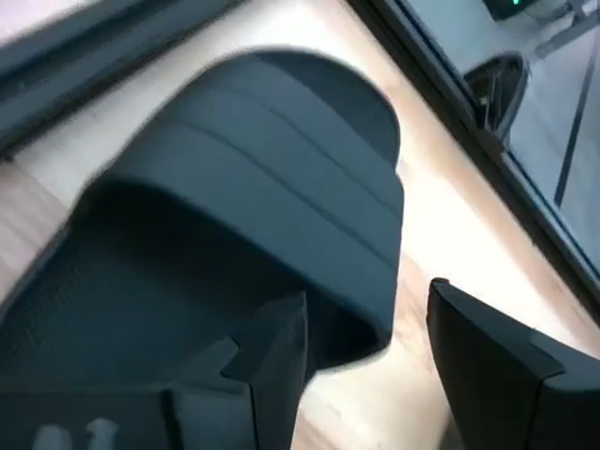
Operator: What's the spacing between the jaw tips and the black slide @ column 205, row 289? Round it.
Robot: 2 inches
